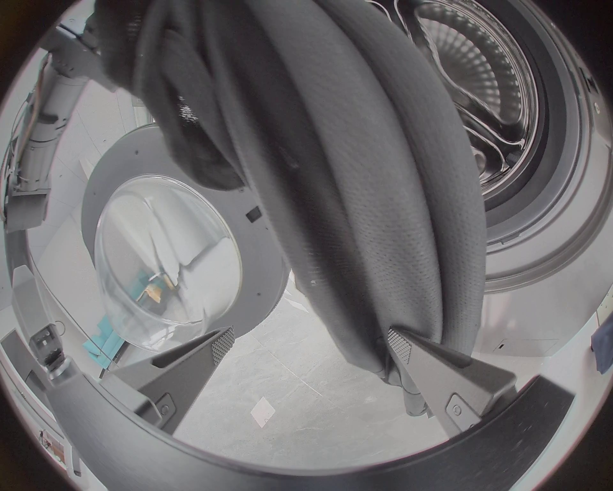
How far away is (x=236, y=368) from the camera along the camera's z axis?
53.9 cm

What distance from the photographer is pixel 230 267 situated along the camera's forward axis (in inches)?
9.88

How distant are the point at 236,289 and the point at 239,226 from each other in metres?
0.116

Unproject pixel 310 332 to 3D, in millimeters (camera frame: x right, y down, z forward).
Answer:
(12, 302, 526)

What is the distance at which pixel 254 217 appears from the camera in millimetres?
231

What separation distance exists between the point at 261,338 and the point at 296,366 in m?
0.232

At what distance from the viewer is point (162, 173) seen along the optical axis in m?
0.180

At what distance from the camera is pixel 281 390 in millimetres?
396

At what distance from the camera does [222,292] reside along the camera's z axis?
25.9 cm

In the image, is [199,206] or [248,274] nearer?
[199,206]

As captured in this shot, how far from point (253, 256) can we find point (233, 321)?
16.0 centimetres

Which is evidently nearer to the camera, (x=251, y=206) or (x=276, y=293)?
(x=251, y=206)

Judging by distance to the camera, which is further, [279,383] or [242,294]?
[279,383]

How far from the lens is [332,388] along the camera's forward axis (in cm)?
34.1

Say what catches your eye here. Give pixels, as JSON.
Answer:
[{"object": "garment", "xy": [358, 191]}, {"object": "door", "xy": [185, 256]}]

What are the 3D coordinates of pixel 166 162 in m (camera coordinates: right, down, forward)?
(-0.198, -0.117, 0.175)

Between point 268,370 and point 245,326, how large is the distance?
11.92 inches

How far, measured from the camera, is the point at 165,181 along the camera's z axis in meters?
0.186
